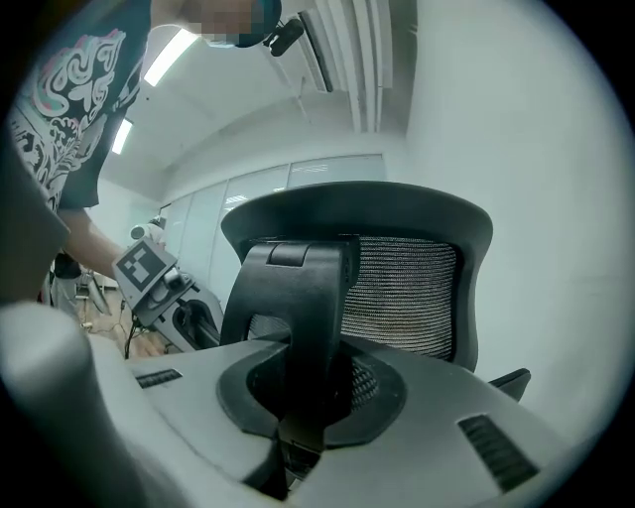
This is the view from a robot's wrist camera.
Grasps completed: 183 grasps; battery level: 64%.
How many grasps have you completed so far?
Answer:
I have completed 183 grasps so far.
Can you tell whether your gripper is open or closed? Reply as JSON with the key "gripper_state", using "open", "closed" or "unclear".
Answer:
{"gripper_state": "unclear"}
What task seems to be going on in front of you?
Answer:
A person holding a gripper device seems to be handling or moving an office chair.
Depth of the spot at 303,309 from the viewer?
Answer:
0.08 m
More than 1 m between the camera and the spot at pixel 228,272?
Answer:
Yes
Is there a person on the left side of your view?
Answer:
Yes, a person in a dark patterned shirt is on the left.
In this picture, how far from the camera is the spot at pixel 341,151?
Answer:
1.49 m
